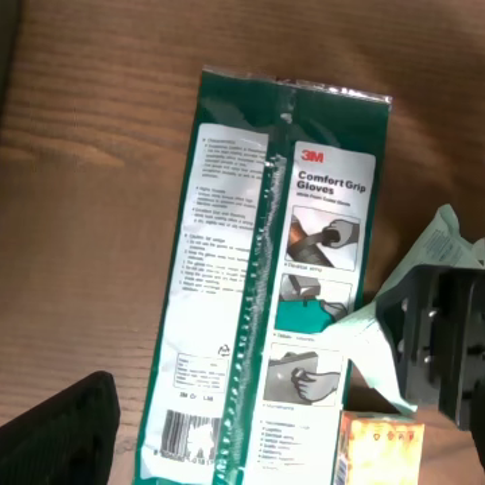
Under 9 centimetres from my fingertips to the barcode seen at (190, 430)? no
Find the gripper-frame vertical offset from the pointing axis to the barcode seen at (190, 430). down: 15.8 centimetres
